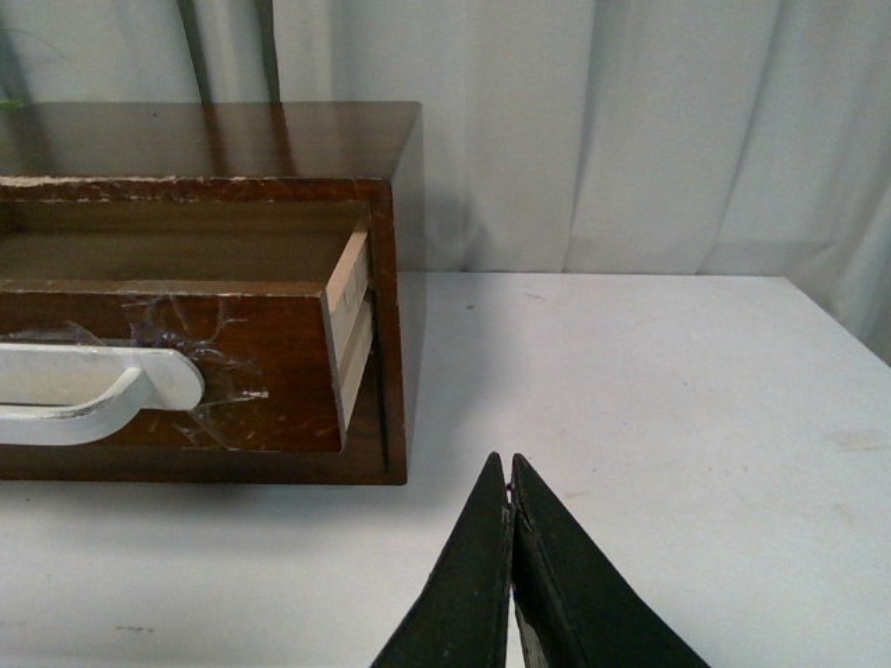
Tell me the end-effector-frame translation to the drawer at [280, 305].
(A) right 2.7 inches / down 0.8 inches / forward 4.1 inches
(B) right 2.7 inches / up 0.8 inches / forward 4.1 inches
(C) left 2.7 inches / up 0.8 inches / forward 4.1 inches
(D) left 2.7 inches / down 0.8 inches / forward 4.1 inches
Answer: (D) left 2.7 inches / down 0.8 inches / forward 4.1 inches
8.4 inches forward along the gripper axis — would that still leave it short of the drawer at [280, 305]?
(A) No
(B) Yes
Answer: (A) No
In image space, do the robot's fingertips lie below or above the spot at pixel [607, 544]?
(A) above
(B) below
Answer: (A) above
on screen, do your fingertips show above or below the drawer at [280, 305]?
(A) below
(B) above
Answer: (A) below
